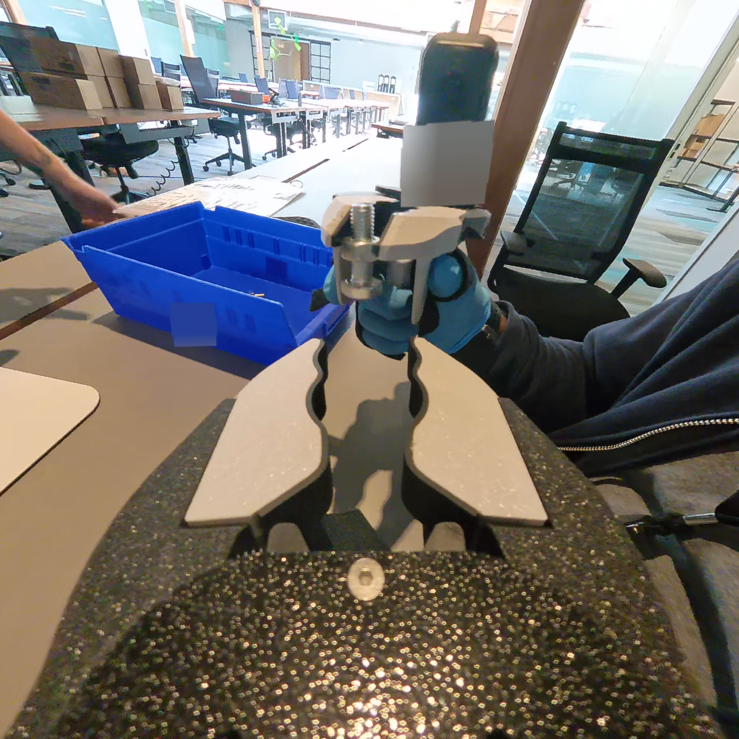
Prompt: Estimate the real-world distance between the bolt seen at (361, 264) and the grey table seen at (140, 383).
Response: Approximately 0.32m

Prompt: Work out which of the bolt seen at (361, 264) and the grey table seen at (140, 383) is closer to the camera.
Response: The bolt

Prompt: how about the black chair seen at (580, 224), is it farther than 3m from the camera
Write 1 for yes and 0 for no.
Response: 0

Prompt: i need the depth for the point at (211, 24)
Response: Approximately 4.97m

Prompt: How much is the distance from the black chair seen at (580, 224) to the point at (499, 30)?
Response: Approximately 5.45m

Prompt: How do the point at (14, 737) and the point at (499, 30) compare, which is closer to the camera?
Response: The point at (14, 737)

